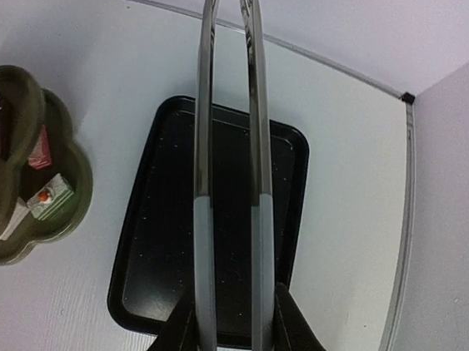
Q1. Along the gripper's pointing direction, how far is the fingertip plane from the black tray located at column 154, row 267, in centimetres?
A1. Roughly 19.3 cm

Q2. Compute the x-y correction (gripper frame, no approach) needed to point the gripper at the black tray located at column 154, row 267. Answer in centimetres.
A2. Left by 11.2 cm; down by 21.4 cm

